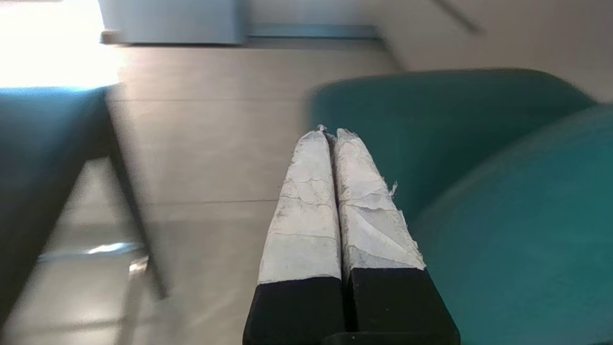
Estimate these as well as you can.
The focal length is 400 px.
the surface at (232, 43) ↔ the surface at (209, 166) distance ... 1.0 meters
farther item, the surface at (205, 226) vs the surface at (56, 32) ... the surface at (56, 32)
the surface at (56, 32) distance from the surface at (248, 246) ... 1.7 meters
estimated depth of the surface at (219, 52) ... 2.0 meters
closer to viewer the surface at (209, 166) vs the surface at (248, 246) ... the surface at (248, 246)
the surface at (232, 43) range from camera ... 2.0 meters
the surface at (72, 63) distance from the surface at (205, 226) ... 1.2 meters
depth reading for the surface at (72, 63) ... 1.8 meters
